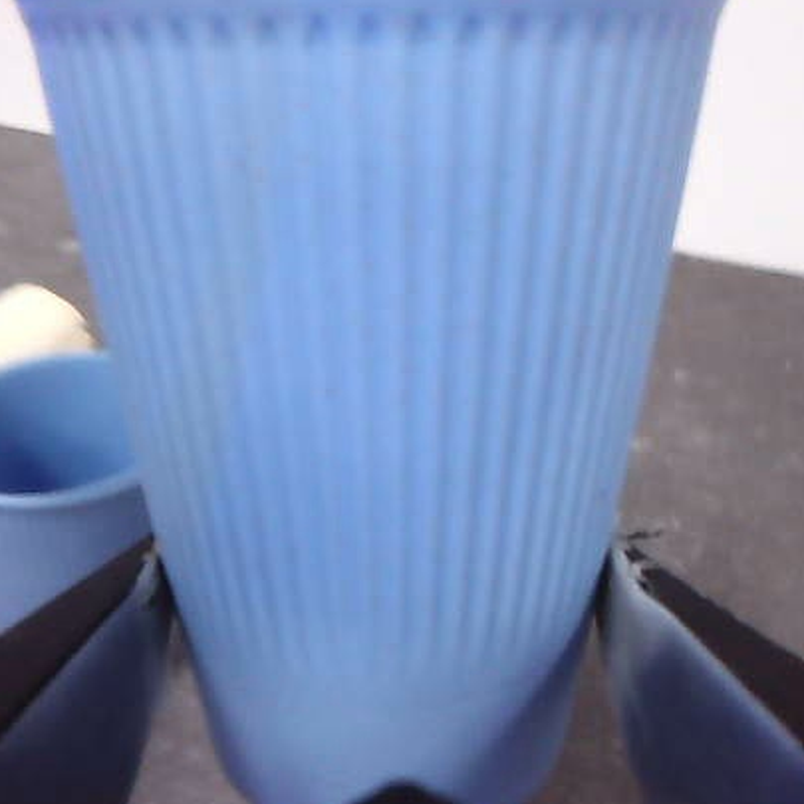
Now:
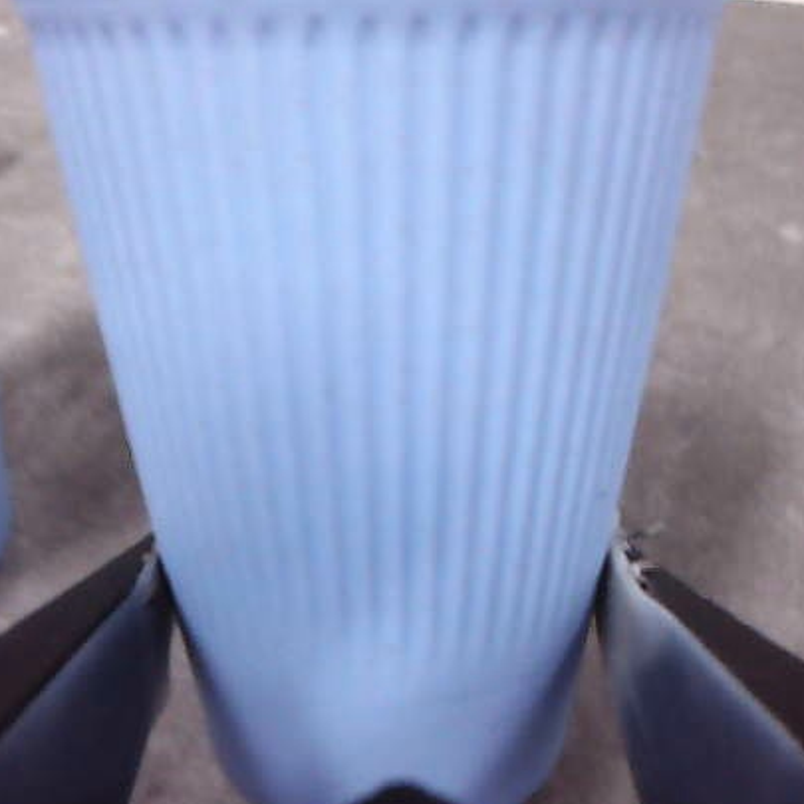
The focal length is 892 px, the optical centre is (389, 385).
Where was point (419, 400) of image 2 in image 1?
moved
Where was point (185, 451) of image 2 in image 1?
moved
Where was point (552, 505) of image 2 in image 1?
moved
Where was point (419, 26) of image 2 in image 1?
moved
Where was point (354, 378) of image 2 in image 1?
moved
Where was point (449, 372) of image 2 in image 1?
moved
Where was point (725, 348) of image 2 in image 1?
hidden
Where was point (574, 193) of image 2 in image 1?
moved
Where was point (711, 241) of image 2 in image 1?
hidden
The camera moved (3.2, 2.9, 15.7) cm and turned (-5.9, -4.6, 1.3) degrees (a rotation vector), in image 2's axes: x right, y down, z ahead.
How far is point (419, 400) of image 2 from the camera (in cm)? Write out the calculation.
Match in image 1: it moved, so can't triangulate
Depth ≈ 8.1 cm
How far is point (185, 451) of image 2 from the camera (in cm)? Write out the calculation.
Match in image 1: it moved, so can't triangulate
Depth ≈ 9.2 cm
